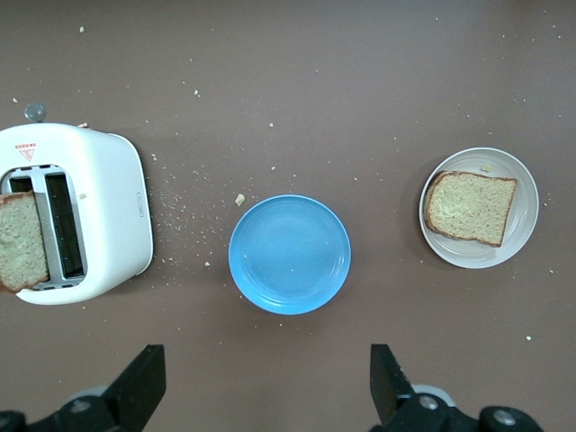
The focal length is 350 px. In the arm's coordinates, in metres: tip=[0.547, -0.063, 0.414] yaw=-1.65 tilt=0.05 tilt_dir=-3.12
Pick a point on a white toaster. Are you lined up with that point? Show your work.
White toaster: at (83, 173)
Going straight down, the gripper lands at: (283, 223)
Offset right in the picture ~ -0.234 m
Offset up in the picture ~ 0.087 m
Picture right, in the arm's axes = (cos(yaw), sin(yaw)) = (cos(-1.65), sin(-1.65)) = (-0.079, -0.997)
Picture up, in the arm's axes = (-sin(yaw), cos(yaw)) = (0.997, -0.079)
Move = offset right * picture right + offset up * picture up = -0.234 * (-0.079, -0.997) + 0.087 * (0.997, -0.079) = (0.105, 0.226) m
New position = tip + move = (0.547, -0.063) + (0.105, 0.226) = (0.652, 0.163) m
Distance to move = sqrt(0.105**2 + 0.226**2) = 0.249 m
Lined up (within 0.02 m)? 0.249 >= 0.02, so no
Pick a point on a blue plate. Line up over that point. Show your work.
Blue plate: at (289, 254)
Going straight down, the gripper lands at: (283, 223)
Offset right in the picture ~ 0.008 m
Offset up in the picture ~ -0.053 m
Picture right, in the arm's axes = (cos(yaw), sin(yaw)) = (cos(-1.65), sin(-1.65)) = (-0.079, -0.997)
Picture up, in the arm's axes = (-sin(yaw), cos(yaw)) = (0.997, -0.079)
Move = offset right * picture right + offset up * picture up = 0.008 * (-0.079, -0.997) + (-0.053) * (0.997, -0.079) = (-0.053, -0.004) m
New position = tip + move = (0.547, -0.063) + (-0.053, -0.004) = (0.494, -0.067) m
Distance to move = sqrt((-0.053)**2 + (-0.004)**2) = 0.053 m
Lined up to begin with (within 0.02 m)? 0.053 >= 0.02, so no
